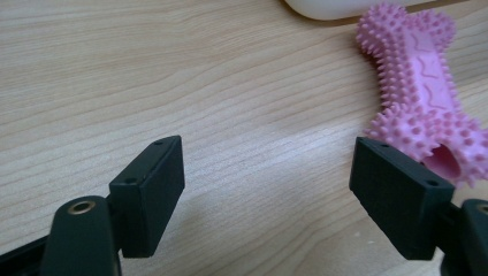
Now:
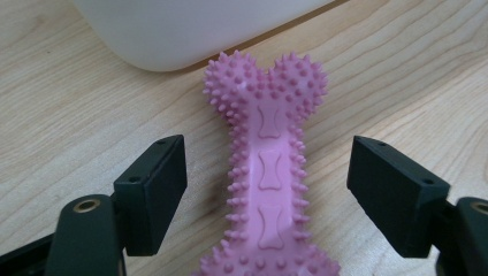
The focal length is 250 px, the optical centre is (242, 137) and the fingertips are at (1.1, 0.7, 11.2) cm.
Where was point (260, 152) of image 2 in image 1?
[418, 56]
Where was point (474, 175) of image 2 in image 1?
out of view
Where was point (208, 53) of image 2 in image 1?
[354, 12]
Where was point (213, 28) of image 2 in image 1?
out of view
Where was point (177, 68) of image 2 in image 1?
[329, 18]
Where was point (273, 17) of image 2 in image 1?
out of view
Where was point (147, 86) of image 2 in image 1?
[301, 29]
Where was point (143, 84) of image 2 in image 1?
[297, 27]
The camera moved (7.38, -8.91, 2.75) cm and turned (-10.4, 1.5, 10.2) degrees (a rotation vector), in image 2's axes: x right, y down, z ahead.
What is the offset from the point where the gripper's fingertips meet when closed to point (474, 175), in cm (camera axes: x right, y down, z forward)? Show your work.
Match in image 1: out of view, so can't triangulate
Depth by eye ≈ 12.2 cm
Right of the camera = (x − centre x) × depth ÷ focal length = (474 − 242) × 12.2 ÷ 250 = 11.3 cm
Down from the camera = (y − centre y) × depth ÷ focal length = (175 − 137) × 12.2 ÷ 250 = 1.9 cm
From the fingertips = (right, down, depth) − fingertips = (11.3, 1.9, 12.2) − (1.1, 0.7, 11.2) = (10.2, 1.2, 1.0) cm
Is that point where the fingertips would close? no
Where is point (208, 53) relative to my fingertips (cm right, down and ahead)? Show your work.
Match in image 1: (354, 12)
Lens distortion: small
With the camera's turn undone = (354, 12) rotated by (10.4, -1.5, -10.2) degrees = (329, -70)
Disparity in y = -70 − 53 = -123 px
Pixels from centre = -70 − 137 = -207 px
Depth = (focal length × move down − pixels from centre × move ahead) ÷ disparity = (250 × (-8.91) − (-207) × 2.75) ÷ (-123) = (-2227.5 − (-569.25)) ÷ (-123) = -1658.25 ÷ (-123) = 13.5 cm
Right of the camera = (x − centre x) × depth ÷ focal length = (208 − 242) × 13.5 ÷ 250 = -1.8 cm
Down from the camera = (y − centre y) × depth ÷ focal length = (53 − 137) × 13.5 ÷ 250 = -4.5 cm
From the fingertips = (right, down, depth) − fingertips = (-1.8, -4.5, 13.5) − (1.1, 0.7, 11.2) = (-2.9, -5.2, 2.3) cm
Is that point where the fingertips would close? no
